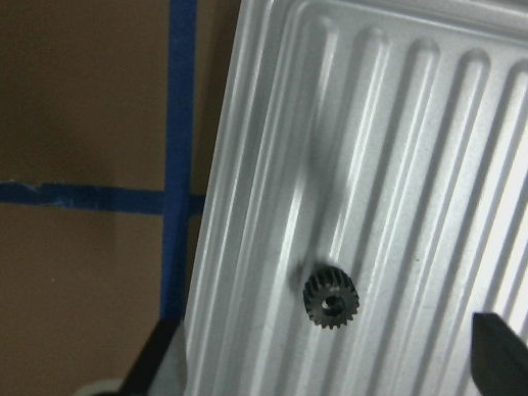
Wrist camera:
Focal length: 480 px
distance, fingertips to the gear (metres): 0.023
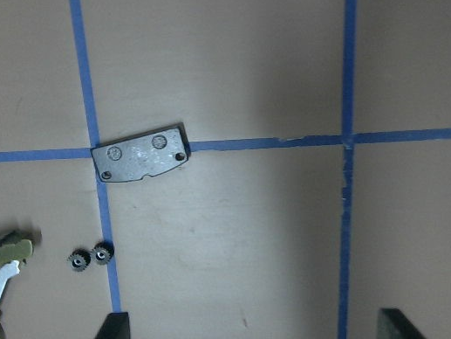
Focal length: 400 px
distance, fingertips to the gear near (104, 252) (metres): 0.283
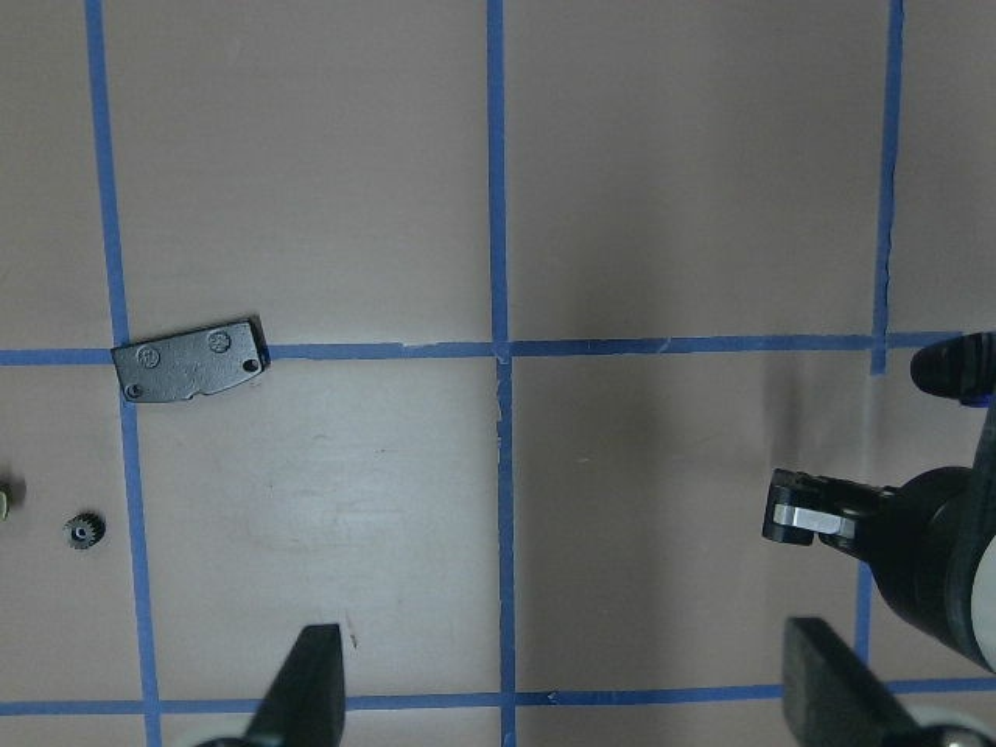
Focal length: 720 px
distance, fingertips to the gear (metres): 0.411
